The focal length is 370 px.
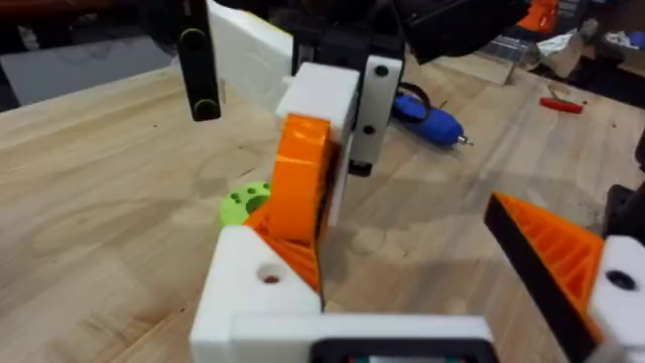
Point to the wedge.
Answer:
(300, 182)

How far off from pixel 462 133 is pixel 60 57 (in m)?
1.407

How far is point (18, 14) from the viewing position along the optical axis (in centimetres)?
112.7

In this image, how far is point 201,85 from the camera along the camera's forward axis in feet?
1.027

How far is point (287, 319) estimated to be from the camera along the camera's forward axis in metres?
0.089

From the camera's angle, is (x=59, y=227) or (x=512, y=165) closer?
(x=59, y=227)

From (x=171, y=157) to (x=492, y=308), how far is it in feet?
1.292

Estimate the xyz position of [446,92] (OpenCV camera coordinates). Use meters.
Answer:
(0.249, -0.182, 0.718)

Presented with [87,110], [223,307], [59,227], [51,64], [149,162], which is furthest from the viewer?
[51,64]

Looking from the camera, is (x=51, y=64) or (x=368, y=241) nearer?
(x=368, y=241)

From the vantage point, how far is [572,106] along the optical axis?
71.1 centimetres

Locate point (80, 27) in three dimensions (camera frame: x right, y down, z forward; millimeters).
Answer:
(-849, -558, 1299)

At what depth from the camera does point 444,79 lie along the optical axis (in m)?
0.773

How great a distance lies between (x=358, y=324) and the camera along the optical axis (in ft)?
0.278

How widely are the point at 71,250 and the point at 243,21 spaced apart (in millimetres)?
258

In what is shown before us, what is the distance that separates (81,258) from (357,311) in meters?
0.252

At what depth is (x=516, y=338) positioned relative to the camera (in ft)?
1.055

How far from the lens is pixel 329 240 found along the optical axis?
38.3 cm
